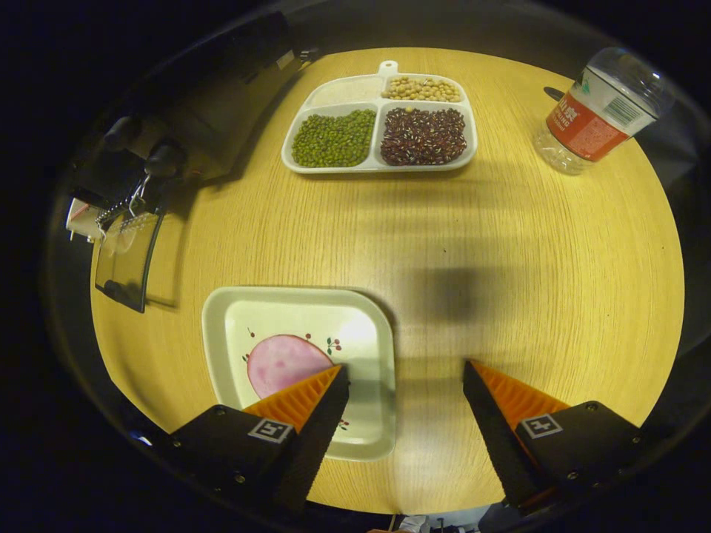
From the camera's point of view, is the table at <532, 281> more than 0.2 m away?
no
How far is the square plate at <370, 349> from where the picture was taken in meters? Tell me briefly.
I'd estimate 0.149 m.
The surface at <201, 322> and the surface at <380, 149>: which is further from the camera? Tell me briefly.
The surface at <201, 322>.
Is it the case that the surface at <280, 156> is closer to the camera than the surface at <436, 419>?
no
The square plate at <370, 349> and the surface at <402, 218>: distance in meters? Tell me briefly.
Estimated: 0.103 m.
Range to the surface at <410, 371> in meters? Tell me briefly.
About 0.141 m from the camera.
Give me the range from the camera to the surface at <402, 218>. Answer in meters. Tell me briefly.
Close to 0.159 m.
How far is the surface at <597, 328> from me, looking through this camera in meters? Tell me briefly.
That's 0.107 m.
